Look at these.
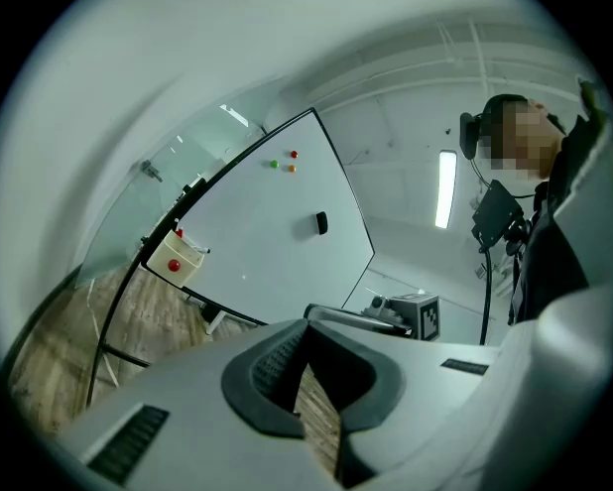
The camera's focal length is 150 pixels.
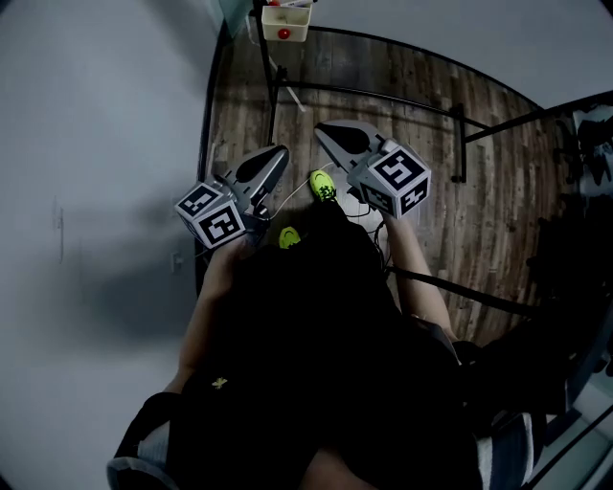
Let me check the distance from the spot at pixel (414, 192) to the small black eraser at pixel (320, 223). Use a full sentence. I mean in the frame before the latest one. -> The small black eraser at pixel (320, 223) lies at a distance from the spot at pixel (414, 192) of about 2.65 meters.
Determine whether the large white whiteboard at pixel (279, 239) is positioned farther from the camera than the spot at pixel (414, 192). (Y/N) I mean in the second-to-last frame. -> N
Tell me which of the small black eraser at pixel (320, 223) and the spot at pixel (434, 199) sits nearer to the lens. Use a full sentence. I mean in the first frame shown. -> Of the spot at pixel (434, 199) and the small black eraser at pixel (320, 223), the one nearer the lens is the small black eraser at pixel (320, 223).
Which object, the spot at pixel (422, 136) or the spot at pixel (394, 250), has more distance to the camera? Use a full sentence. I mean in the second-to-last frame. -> Between the spot at pixel (394, 250) and the spot at pixel (422, 136), the one that lies farther from the camera is the spot at pixel (394, 250).
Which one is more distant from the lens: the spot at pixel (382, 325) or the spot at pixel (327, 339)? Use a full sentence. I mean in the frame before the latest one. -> Between the spot at pixel (382, 325) and the spot at pixel (327, 339), the more distant from the lens is the spot at pixel (382, 325).
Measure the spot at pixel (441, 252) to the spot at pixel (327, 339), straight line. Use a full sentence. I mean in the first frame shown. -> The Euclidean distance from the spot at pixel (441, 252) to the spot at pixel (327, 339) measures 3.68 meters.
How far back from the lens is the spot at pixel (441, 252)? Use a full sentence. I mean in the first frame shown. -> Seen from the camera, the spot at pixel (441, 252) lies at a depth of 2.48 meters.
